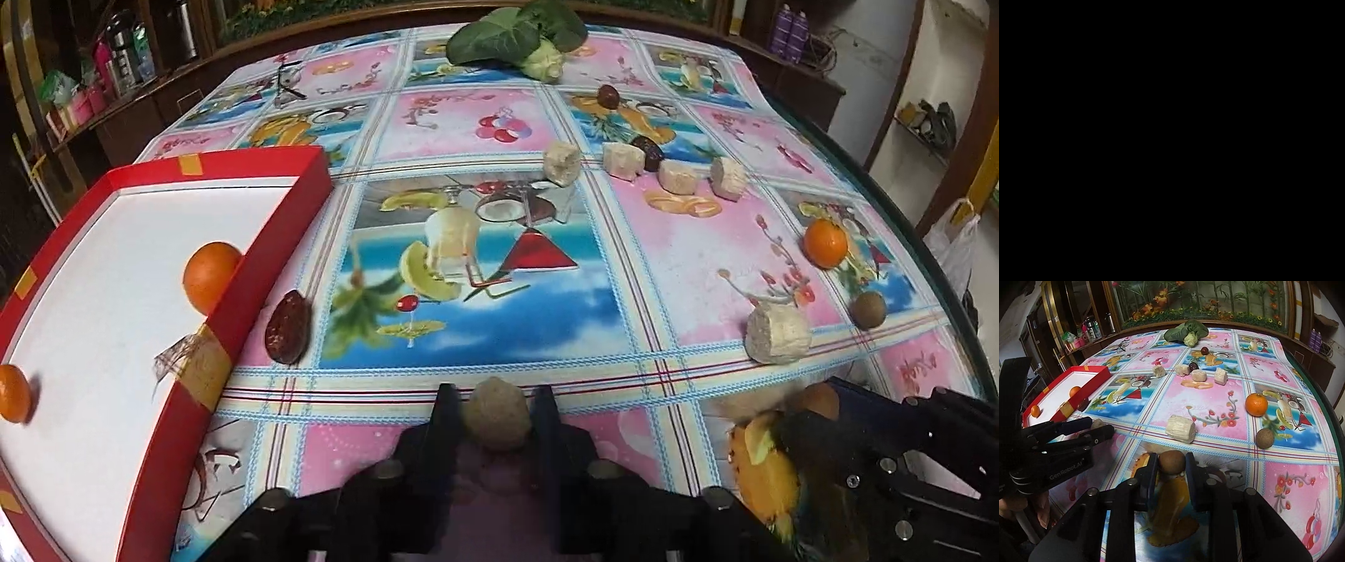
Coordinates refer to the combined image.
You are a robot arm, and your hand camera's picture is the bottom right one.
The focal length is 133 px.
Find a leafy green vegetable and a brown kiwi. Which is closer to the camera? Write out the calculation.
Leafy green vegetable: at (1187, 334), depth ≈ 31.1 cm
Brown kiwi: at (1172, 461), depth ≈ 10.6 cm
Compare the depths: 10.6 < 31.1
Closer to the camera: brown kiwi
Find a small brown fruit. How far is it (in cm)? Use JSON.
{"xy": [1265, 438], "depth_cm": 10.9}
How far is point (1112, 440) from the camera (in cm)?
15.6
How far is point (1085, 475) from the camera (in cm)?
12.6
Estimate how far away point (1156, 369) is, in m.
0.22
